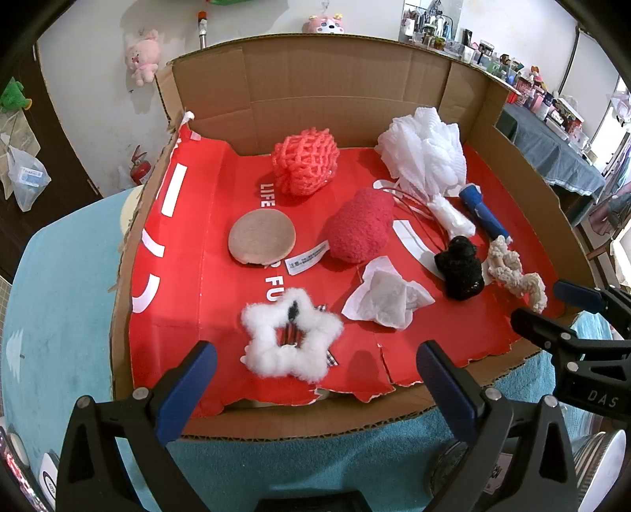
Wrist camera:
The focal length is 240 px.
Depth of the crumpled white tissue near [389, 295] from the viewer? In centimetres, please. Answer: The camera sees the crumpled white tissue near [389, 295] at a depth of 14.5 centimetres.
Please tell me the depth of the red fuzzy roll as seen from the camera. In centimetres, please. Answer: The red fuzzy roll is at a depth of 15.6 centimetres.
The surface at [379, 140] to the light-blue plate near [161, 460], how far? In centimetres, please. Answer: No light-blue plate in view, so I can't say.
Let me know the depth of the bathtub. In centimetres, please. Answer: I don't see any bathtub in this image.
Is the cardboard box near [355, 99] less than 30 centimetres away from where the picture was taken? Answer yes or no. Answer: yes
